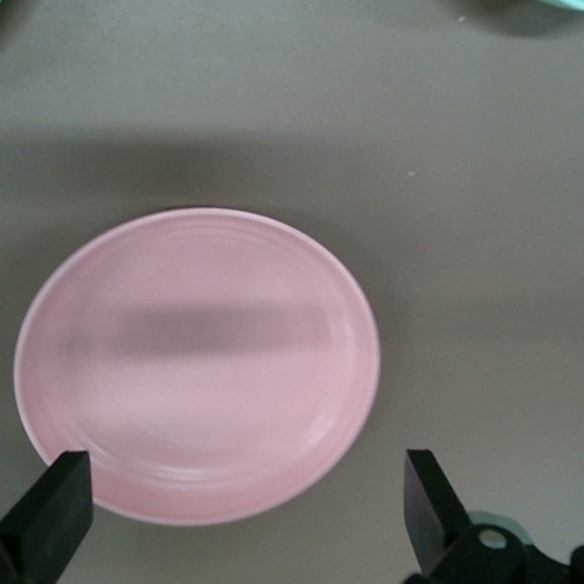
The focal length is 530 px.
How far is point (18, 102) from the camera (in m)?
0.254
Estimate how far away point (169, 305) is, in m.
0.300
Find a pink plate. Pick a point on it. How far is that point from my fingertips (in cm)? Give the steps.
Where the fingertips would meet: pixel (249, 461), depth ≈ 16.4 cm
Pink plate: pixel (198, 363), depth ≈ 31.5 cm
Forward = object depth - fingertip depth = 31.5 - 16.4 = 15.1 cm
Right of the fingertips ≈ -4.0 cm
Down from the fingertips ≈ -0.1 cm
Straight-line distance = sqrt(forward^2 + right^2 + down^2) = sqrt(15.1^2 + (-4.0)^2 + (-0.1)^2) = 15.6 cm
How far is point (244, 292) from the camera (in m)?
0.305
